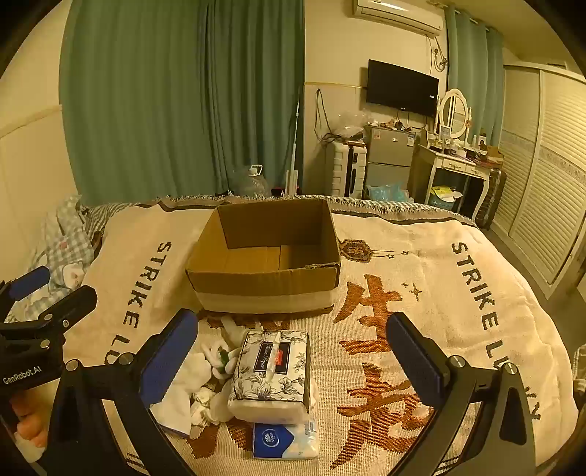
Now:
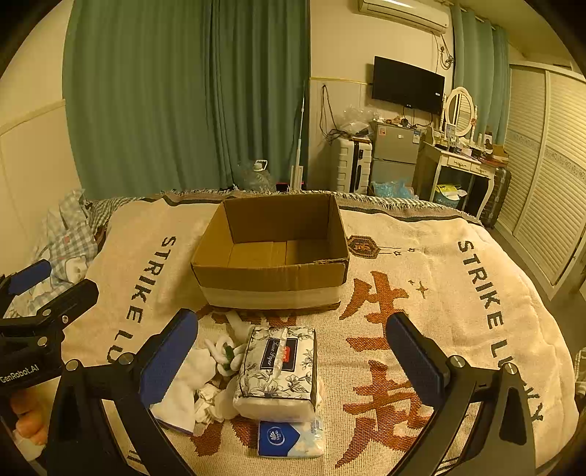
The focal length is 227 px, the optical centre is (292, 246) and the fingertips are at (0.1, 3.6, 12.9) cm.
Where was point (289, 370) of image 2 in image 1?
[282, 373]
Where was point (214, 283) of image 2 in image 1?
[209, 288]
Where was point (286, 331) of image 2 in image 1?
[279, 335]
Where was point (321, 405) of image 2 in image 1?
[315, 407]
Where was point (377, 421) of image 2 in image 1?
[371, 423]
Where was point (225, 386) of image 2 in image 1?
[220, 389]
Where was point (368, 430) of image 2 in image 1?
[363, 432]
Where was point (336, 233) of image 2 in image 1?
[328, 238]
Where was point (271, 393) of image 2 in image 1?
[264, 395]
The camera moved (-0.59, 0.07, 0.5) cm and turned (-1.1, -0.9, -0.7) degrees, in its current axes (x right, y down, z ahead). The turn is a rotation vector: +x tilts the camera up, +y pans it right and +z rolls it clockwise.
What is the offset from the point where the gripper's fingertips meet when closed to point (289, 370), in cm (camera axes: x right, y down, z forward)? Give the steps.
Same point in image 1: (282, 373)
Lens distortion: too large to triangulate
Depth by eye ~ 20.6 cm
Right of the camera ~ -0.3 cm
Down from the camera ~ 12.8 cm
Offset = (right, down, depth) - fingertips = (-0.3, 12.8, 20.6) - (0.1, 3.6, 12.9) = (-0.4, 9.2, 7.7) cm
Would the fingertips close on that exact spot? no
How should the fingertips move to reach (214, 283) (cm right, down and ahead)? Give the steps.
Same point in image 1: (209, 288)
Lens distortion: small
Without the rotation = (209, 288) rotated by (1.1, 0.9, 0.7) degrees = (213, 282)
Shift in x = 213 - 214 = -1 px, too small to triangulate
Depth by eye ~ 30.0 cm
Right of the camera ~ -10.9 cm
Down from the camera ~ 5.2 cm
Offset = (right, down, depth) - fingertips = (-10.9, 5.2, 30.0) - (0.1, 3.6, 12.9) = (-11.0, 1.6, 17.1) cm
Would the fingertips close on that exact spot? no
